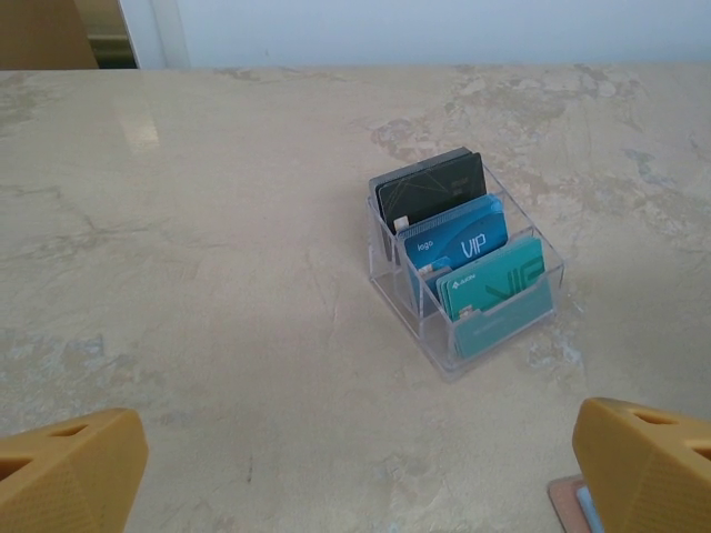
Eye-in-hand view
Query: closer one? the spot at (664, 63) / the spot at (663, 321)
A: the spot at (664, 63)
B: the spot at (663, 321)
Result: B
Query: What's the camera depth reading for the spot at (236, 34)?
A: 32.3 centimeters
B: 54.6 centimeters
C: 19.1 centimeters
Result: B
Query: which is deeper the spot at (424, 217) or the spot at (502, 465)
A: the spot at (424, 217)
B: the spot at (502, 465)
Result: A
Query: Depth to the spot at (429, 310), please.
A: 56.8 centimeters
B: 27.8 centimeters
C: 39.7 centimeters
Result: B
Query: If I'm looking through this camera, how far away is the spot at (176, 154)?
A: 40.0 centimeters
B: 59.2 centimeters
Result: A
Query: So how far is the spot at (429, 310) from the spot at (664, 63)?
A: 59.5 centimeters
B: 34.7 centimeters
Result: A
